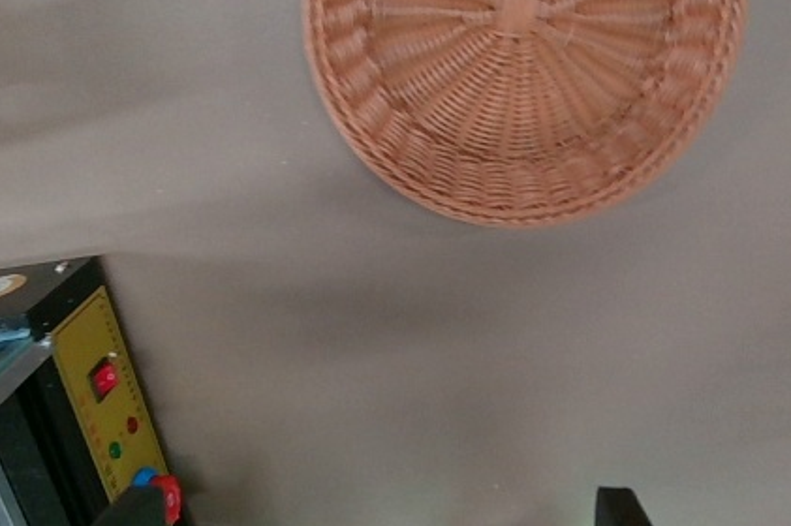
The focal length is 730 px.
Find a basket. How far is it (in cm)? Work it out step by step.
Location: (525, 6)
Edges: (305, 15), (743, 15)
Apparent size = 743 - 305 = 438 px
True size ≈ 29.1 cm
Depth = focal length × true size / apparent size = 730 × 29.1 / 438 = 48.5 cm
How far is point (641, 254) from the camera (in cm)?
60.5
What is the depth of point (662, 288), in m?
0.616
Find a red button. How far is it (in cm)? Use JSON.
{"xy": [104, 378], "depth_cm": 57.4}
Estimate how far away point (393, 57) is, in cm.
53.6
